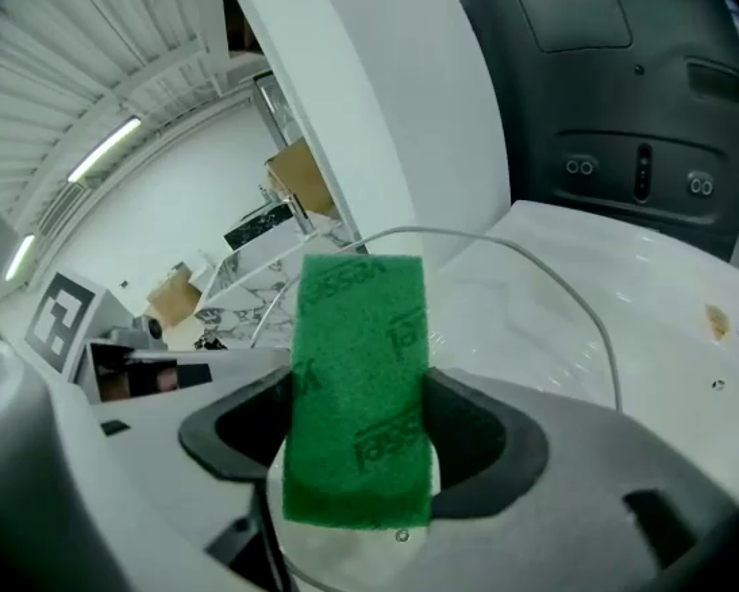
Operator: Give me the range from the camera to point (324, 358).
Robot: 4.2 inches
Operator: Depth reading at the sponge at (355, 377)?
Robot: 4.2 inches
Operator: how far is it the sponge at (355, 377) to point (324, 358)
Robot: 0.8 inches
